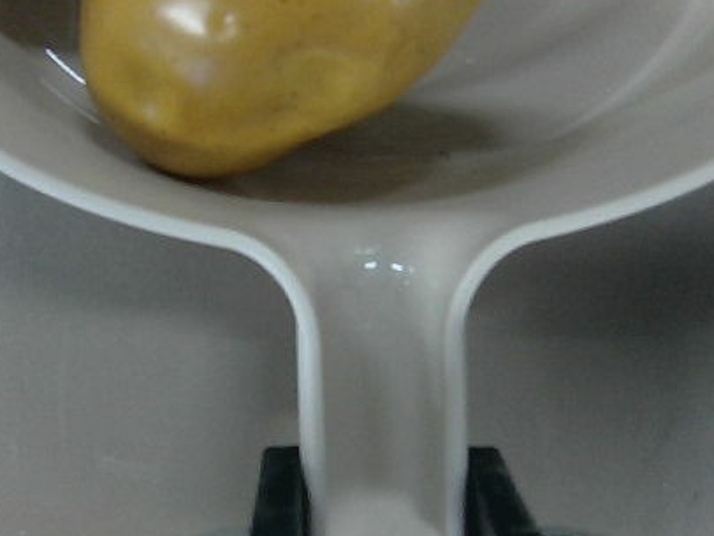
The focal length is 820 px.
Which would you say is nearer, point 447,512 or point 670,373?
point 447,512

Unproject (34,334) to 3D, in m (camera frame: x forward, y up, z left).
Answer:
(0.224, -0.018, 0.089)

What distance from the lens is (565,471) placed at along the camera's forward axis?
0.235m

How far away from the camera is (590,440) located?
233 millimetres

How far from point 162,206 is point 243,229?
16 millimetres

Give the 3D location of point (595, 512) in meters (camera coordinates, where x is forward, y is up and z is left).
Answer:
(0.238, -0.070, -0.069)

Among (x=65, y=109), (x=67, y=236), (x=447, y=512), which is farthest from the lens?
(x=67, y=236)

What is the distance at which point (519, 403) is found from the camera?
23.0 centimetres

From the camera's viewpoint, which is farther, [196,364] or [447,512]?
[196,364]

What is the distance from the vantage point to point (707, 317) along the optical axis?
226mm

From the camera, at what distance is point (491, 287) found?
0.732ft

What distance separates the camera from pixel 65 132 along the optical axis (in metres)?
0.178

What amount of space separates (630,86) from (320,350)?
10.7cm

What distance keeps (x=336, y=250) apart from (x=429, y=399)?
1.31 inches

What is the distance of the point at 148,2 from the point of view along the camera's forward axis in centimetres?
15.0

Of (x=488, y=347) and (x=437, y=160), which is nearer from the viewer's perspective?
(x=437, y=160)

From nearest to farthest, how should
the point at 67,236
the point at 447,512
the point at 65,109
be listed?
the point at 447,512 < the point at 65,109 < the point at 67,236

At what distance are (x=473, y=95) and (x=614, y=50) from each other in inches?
1.37

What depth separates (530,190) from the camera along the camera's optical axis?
173mm

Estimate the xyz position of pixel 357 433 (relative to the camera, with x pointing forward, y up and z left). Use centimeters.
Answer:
(15.1, -3.1, 0.0)

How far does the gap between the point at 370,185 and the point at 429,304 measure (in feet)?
0.168

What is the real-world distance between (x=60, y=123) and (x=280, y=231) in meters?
0.062

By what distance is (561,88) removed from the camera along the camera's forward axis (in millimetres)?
203
